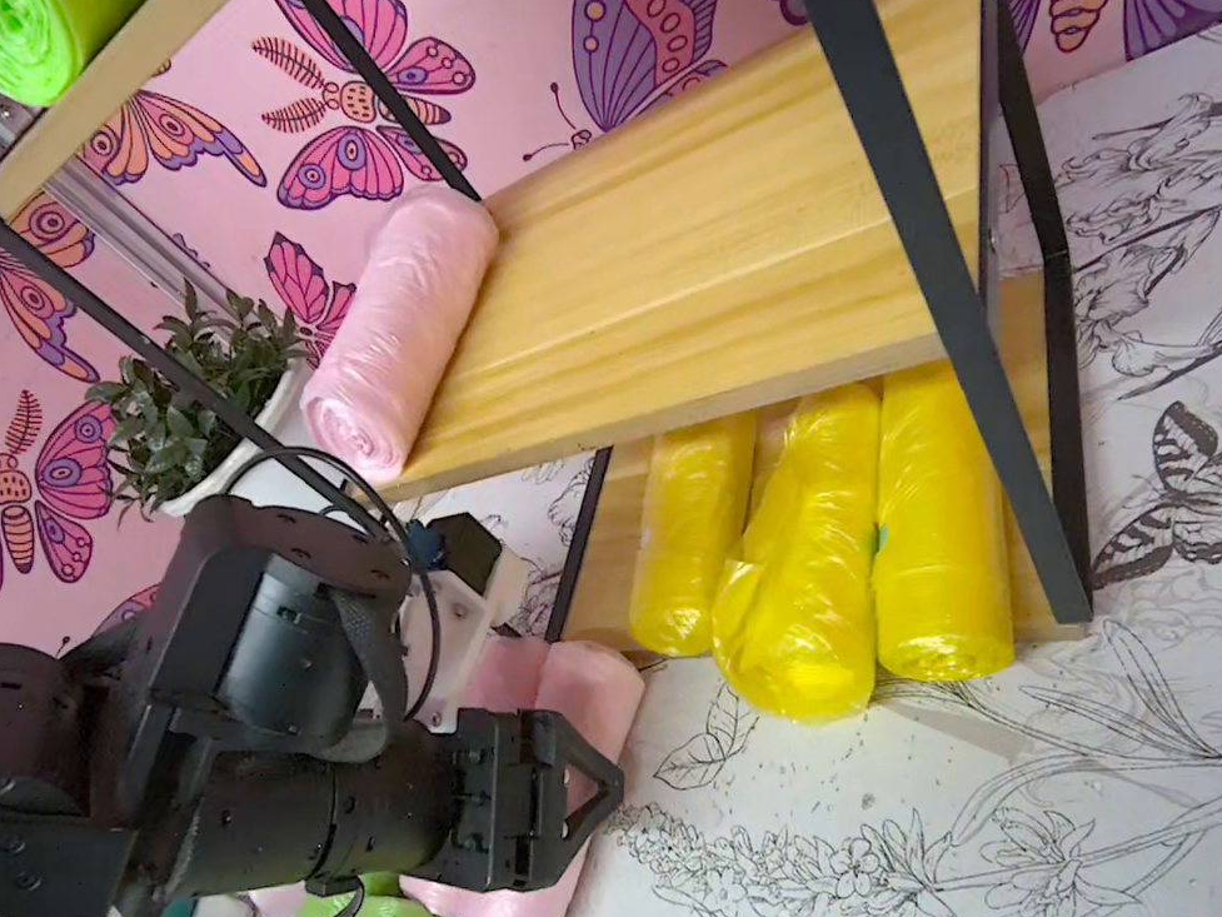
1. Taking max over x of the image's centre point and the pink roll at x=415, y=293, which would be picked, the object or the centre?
the centre
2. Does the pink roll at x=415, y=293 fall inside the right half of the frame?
no
